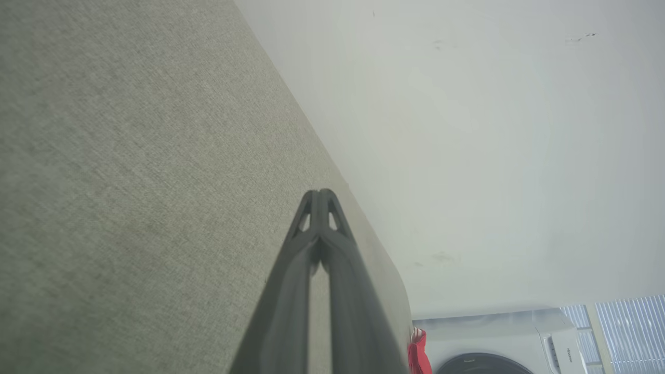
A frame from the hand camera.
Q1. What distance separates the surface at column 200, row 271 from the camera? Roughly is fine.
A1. Around 17 cm.

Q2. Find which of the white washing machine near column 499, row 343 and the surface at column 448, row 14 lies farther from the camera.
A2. The white washing machine near column 499, row 343.

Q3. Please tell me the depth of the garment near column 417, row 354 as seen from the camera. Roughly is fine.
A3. Around 54 cm.

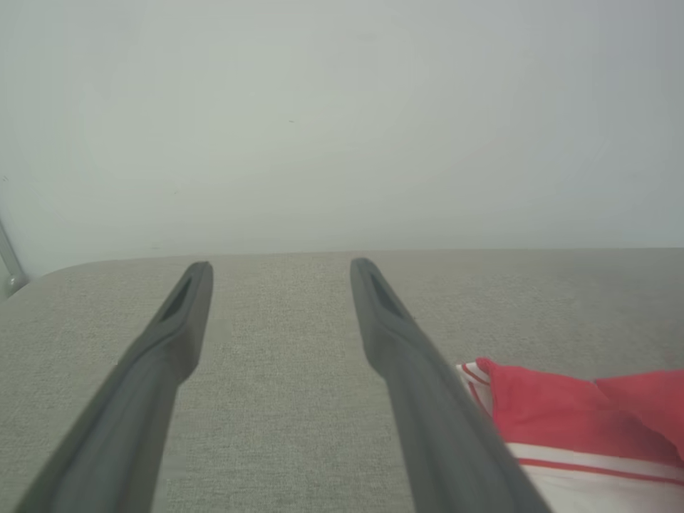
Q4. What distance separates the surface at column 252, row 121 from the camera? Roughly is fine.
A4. Around 56 cm.

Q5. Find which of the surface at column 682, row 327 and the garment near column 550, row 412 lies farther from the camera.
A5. The surface at column 682, row 327.

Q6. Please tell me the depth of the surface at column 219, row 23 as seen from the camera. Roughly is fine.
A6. Around 48 cm.

